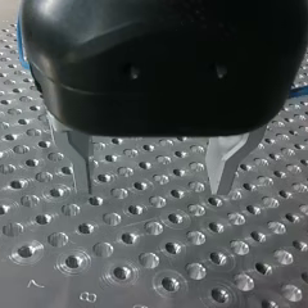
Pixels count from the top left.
[request] The surface at 111,276 or the surface at 245,190, which one's closer?
A: the surface at 111,276
B: the surface at 245,190
[reply] A
[request] Say which is nearer to the lens: the surface at 27,256 or the surface at 269,136.
A: the surface at 269,136
B: the surface at 27,256
[reply] B
[request] Need depth of the surface at 22,276 from the camera.
A: 8.8 cm
B: 14.6 cm
[reply] B
[request] The surface at 193,262 vs the surface at 257,204: is the first one farther from the camera?
A: Yes
B: No
[reply] B
[request] If I drew a straight line from the surface at 22,276 to the surface at 269,136, how long would it be?
A: 19.8 cm
B: 30.7 cm
C: 47.7 cm
[reply] A
